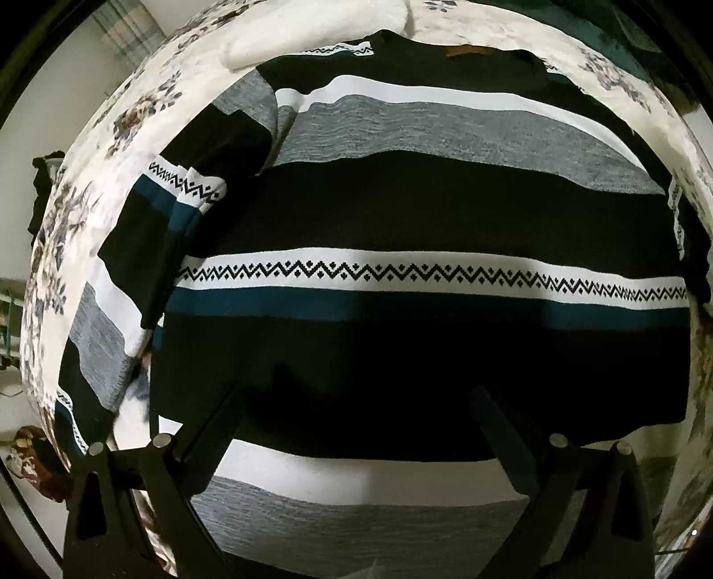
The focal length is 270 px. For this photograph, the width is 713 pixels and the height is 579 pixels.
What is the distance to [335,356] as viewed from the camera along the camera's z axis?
0.139 m

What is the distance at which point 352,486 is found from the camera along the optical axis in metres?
0.122

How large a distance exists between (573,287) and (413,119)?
163 millimetres

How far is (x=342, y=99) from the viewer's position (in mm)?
182

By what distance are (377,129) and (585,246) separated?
0.169 meters

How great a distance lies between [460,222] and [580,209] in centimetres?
10.1

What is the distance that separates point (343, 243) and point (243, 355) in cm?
8.7

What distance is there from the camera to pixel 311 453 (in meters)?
0.130

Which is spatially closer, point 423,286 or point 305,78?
point 423,286

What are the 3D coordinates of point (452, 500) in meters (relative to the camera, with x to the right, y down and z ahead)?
(0.053, 0.114, 0.115)

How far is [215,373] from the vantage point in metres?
0.145

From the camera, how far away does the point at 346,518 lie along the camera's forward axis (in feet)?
0.385

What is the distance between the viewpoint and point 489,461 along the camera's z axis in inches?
4.63

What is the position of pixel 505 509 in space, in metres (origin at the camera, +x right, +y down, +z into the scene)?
(0.089, 0.127, 0.108)

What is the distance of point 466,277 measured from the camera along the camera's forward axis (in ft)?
0.455
